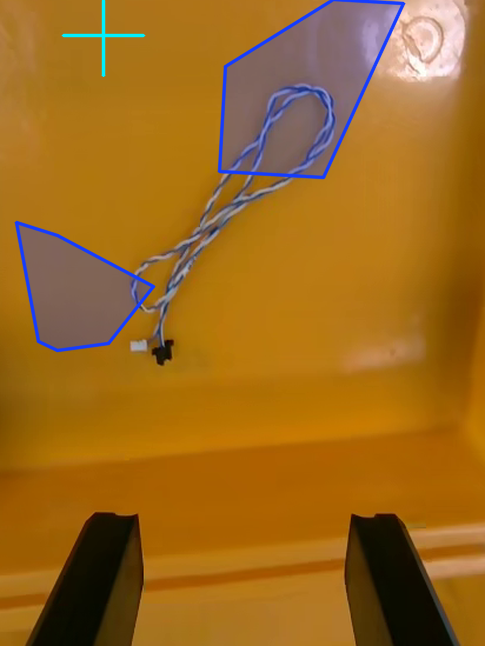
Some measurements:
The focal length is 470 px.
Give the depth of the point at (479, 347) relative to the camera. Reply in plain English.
The point at (479, 347) lies at roughly 26 centimeters from the camera.
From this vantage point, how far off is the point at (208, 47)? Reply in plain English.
The point at (208, 47) sits 19 centimeters from the camera.
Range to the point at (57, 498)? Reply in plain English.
The camera is separated from the point at (57, 498) by 26 centimeters.
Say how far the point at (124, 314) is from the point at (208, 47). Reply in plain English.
Between the point at (124, 314) and the point at (208, 47), the distance is 13 centimeters.
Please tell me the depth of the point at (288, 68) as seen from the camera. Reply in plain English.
The range from the camera to the point at (288, 68) is 19 centimeters.
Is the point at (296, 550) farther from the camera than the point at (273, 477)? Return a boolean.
False
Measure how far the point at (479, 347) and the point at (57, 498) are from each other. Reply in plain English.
Taking depth into account, the point at (479, 347) and the point at (57, 498) are 25 centimeters apart.
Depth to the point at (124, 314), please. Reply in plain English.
Seen from the camera, the point at (124, 314) lies at a depth of 24 centimeters.
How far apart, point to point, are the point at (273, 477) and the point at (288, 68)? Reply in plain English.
distance from the point at (273, 477) to the point at (288, 68) is roughly 21 centimeters
